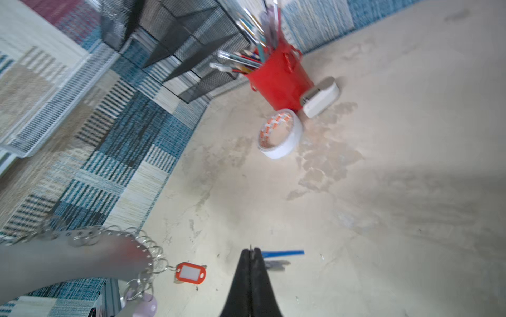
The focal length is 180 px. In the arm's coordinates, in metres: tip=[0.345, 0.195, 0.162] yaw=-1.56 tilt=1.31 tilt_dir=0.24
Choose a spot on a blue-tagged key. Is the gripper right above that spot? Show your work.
Blue-tagged key: at (281, 253)
Going straight down, the gripper lands at: (345, 293)
Error right in the picture ~ -0.068 m
Error up in the picture ~ 0.049 m
Picture right, in the arm's axes = (cos(yaw), sin(yaw)) = (cos(-1.56), sin(-1.56)) = (0.011, -1.000)
Picture up, in the arm's axes = (-sin(yaw), cos(yaw)) = (1.000, 0.011)
Move = error right * picture right + error up * picture up = -0.068 * (0.011, -1.000) + 0.049 * (1.000, 0.011) = (0.048, 0.069) m
Goal = tip + move = (0.345, 0.195) + (0.048, 0.069) = (0.393, 0.264) m
Distance to move = sqrt(0.048**2 + 0.069**2) = 0.084 m
Lined up (within 0.02 m)? 0.084 >= 0.02, so no
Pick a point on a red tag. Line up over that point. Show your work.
Red tag: at (190, 271)
Going straight down, the gripper lands at: (345, 293)
Error right in the picture ~ -0.194 m
Error up in the picture ~ 0.038 m
Picture right, in the arm's axes = (cos(yaw), sin(yaw)) = (cos(-1.56), sin(-1.56)) = (0.011, -1.000)
Picture up, in the arm's axes = (-sin(yaw), cos(yaw)) = (1.000, 0.011)
Move = error right * picture right + error up * picture up = -0.194 * (0.011, -1.000) + 0.038 * (1.000, 0.011) = (0.036, 0.194) m
Goal = tip + move = (0.345, 0.195) + (0.036, 0.194) = (0.381, 0.389) m
Distance to move = sqrt(0.036**2 + 0.194**2) = 0.197 m
Lined up to begin with (within 0.02 m)? 0.197 >= 0.02, so no
